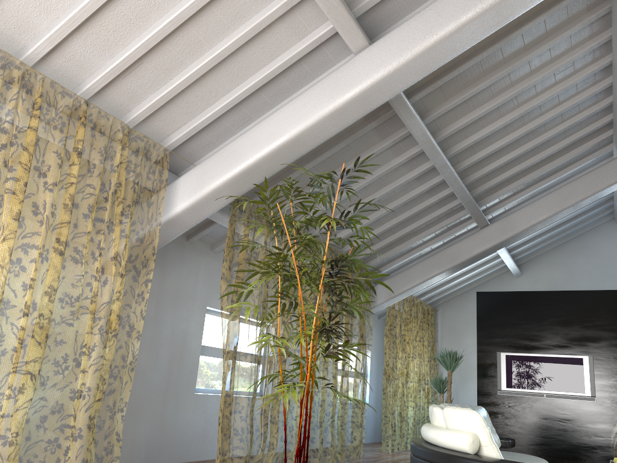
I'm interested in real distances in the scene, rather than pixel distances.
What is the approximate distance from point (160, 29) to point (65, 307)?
20.9 feet

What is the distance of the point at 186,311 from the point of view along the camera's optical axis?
5.65 meters

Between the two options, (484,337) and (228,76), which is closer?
(228,76)

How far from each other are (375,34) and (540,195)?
4796 mm

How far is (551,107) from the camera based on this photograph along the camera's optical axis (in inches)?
233

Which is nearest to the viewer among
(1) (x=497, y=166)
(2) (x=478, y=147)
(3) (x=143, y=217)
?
(2) (x=478, y=147)

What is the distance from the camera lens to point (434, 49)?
3.68 metres

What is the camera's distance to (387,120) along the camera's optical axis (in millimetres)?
5163

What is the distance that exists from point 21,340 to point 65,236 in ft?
9.86

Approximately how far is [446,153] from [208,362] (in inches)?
141

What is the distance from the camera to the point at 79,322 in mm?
8414

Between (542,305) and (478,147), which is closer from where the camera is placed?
(478,147)

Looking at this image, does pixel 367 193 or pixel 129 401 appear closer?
pixel 129 401

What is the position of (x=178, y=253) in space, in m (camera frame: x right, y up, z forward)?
(-1.36, -0.23, 5.61)

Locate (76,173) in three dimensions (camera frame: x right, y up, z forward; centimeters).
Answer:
(-669, 166, 1540)

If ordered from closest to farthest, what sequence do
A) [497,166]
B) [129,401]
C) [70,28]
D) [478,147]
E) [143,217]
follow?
[70,28], [129,401], [478,147], [497,166], [143,217]

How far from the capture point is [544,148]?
6.68 m

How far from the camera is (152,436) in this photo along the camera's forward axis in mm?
5120

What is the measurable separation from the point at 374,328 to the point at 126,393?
179 inches

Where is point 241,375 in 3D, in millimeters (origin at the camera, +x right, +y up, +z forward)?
(-1084, -2327, 8618)

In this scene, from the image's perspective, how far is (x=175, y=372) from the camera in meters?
5.44

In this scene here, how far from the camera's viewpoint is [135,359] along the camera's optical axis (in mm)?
8030

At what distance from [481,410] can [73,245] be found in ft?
22.5
